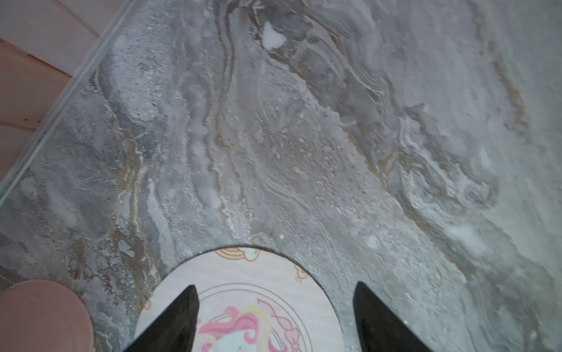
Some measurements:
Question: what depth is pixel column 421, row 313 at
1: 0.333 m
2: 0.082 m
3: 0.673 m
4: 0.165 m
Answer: 4

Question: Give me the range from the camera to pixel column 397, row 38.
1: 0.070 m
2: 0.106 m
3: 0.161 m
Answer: 3

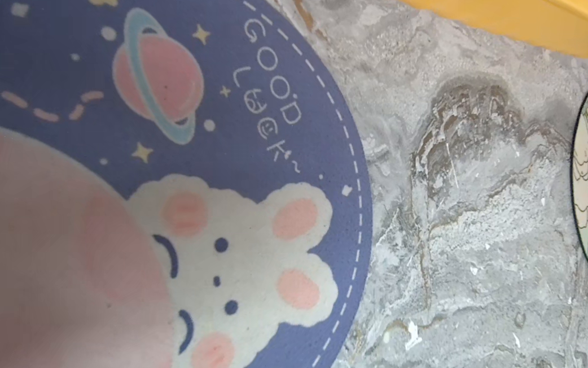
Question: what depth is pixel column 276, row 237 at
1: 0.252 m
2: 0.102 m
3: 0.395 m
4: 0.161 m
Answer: 4

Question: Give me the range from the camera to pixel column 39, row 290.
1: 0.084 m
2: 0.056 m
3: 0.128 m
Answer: 3

